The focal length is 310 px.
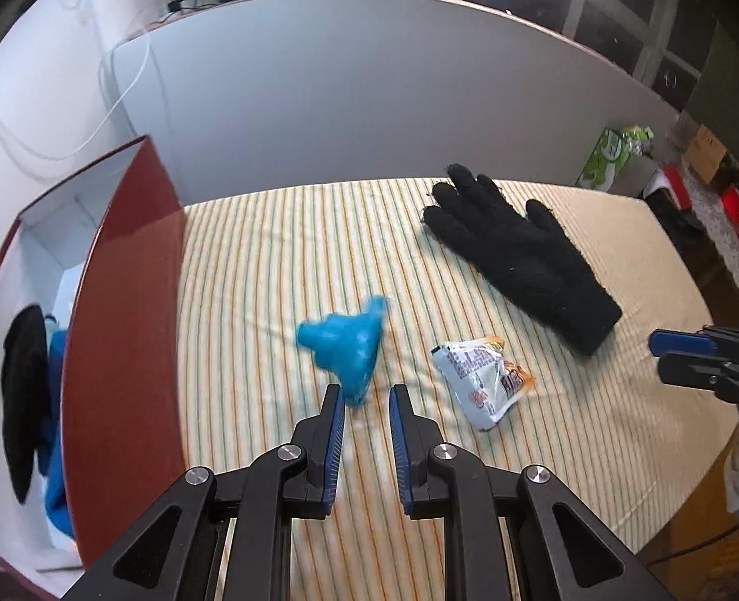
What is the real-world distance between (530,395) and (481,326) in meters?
0.062

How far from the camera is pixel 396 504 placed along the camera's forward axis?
14.6 centimetres

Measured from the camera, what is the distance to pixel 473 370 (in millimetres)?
179

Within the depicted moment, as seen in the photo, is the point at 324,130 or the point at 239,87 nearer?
the point at 239,87

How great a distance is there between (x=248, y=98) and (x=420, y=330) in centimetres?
51.0

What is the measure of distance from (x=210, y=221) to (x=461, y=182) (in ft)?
0.765

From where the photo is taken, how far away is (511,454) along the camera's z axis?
0.163 metres

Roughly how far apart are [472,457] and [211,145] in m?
0.638

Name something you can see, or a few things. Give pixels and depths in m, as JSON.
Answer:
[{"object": "green tissue box", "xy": [603, 159], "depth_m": 0.605}, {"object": "crumpled snack wrapper", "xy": [482, 378], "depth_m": 0.175}, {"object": "black fuzzy glove", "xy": [522, 259], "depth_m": 0.223}, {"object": "red box", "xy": [125, 333], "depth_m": 0.125}, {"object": "grey panel", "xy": [373, 110], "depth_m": 0.505}, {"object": "blue collapsible funnel", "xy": [343, 345], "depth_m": 0.136}]

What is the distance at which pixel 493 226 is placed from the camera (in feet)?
0.784

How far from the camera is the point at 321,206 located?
265 mm

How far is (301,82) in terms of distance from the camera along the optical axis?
42.8cm

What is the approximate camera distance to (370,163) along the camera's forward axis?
616 mm

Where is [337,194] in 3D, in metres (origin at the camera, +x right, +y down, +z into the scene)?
(-0.030, -0.101, 0.276)

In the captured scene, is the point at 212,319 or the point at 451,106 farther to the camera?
the point at 451,106

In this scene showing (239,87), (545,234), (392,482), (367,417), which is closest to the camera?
(392,482)

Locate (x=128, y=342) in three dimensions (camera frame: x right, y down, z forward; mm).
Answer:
(-131, 21, 126)

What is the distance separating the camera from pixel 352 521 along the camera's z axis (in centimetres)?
14.0
